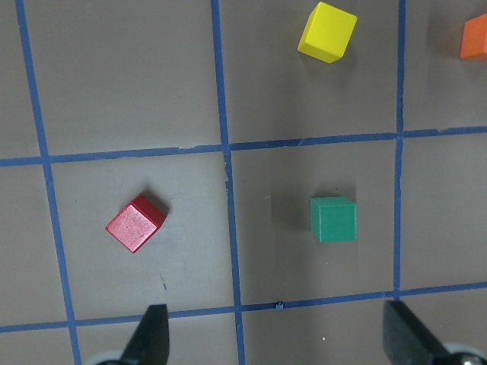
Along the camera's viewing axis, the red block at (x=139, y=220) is 43.9 centimeters out.
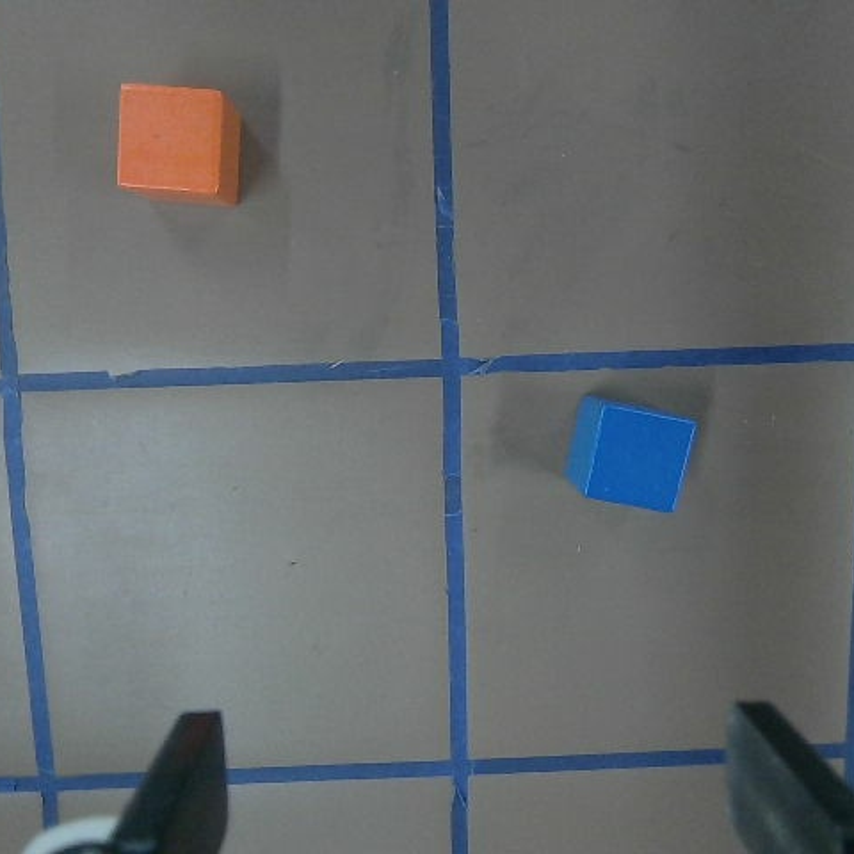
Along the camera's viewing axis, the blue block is 41.9 centimeters out.
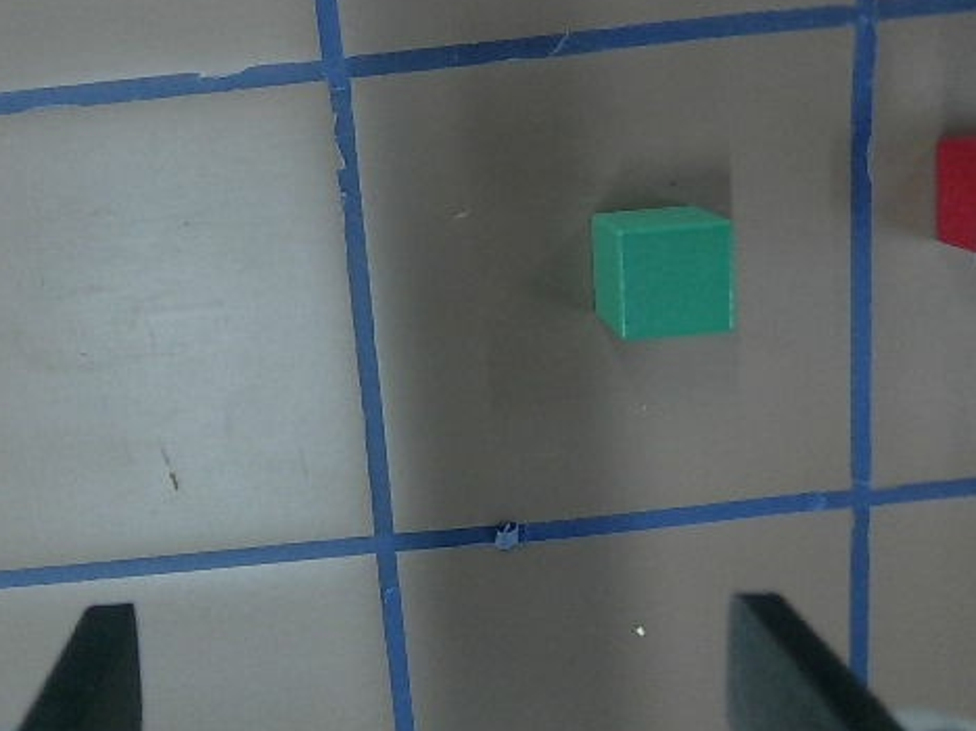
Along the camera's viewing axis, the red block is 42.7 centimeters out.
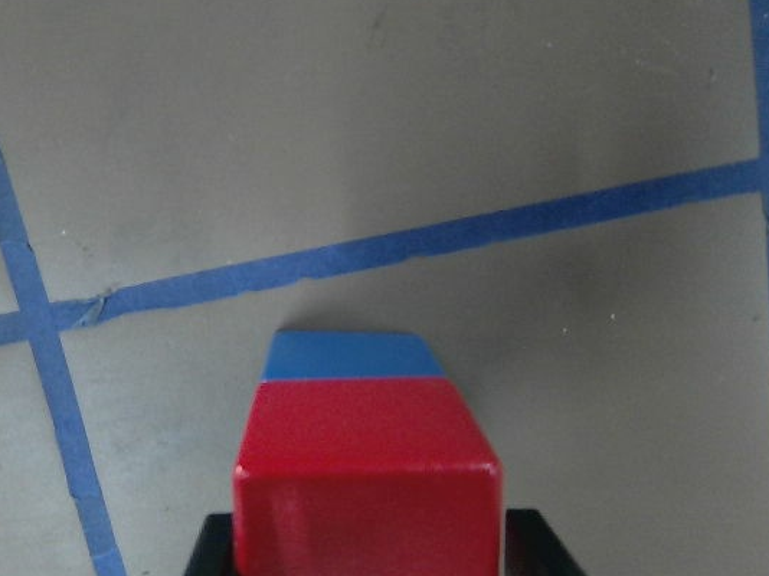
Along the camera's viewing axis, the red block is 12.0 centimeters out.
